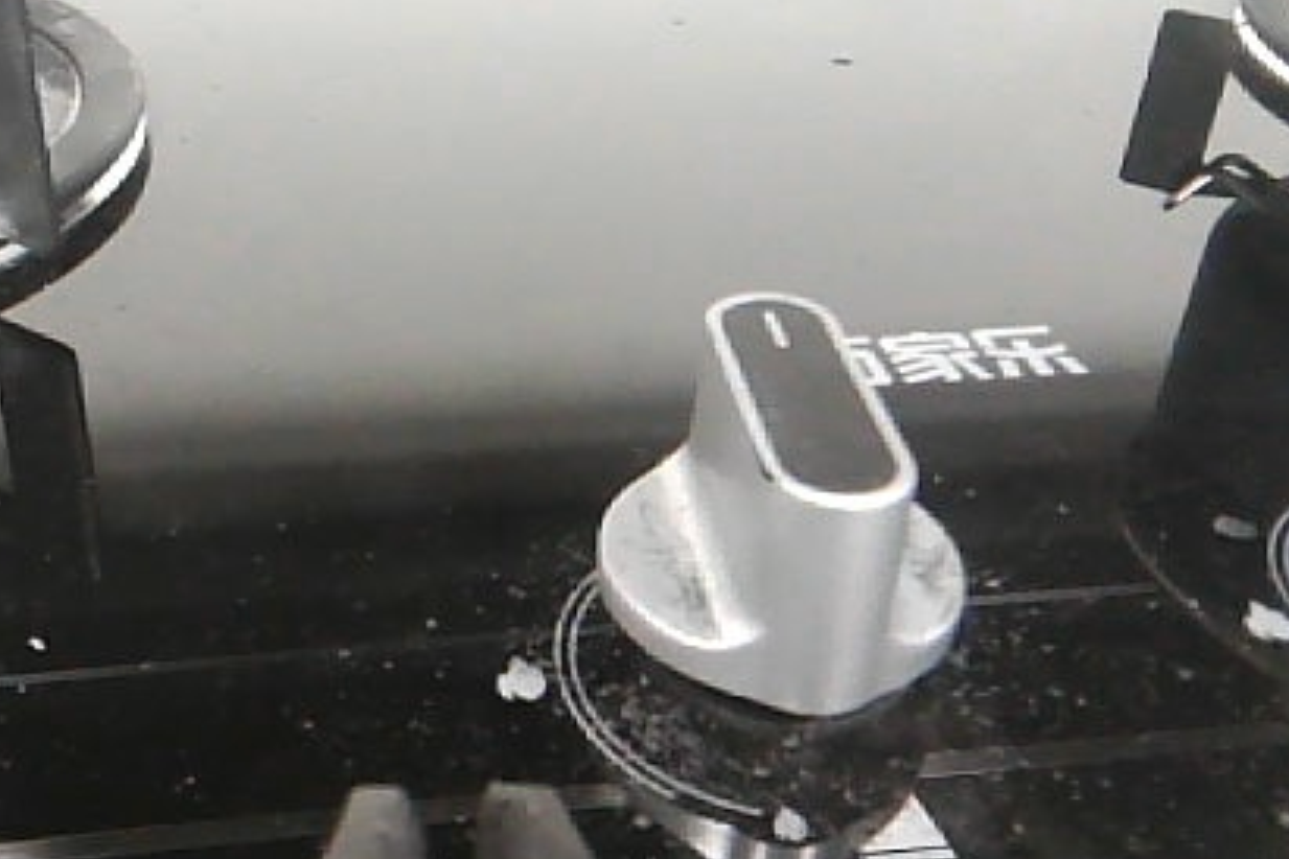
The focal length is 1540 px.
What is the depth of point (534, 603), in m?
0.20
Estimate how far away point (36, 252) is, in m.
0.27
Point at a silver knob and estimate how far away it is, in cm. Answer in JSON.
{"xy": [776, 569], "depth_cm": 16.0}
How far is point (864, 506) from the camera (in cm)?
15.1
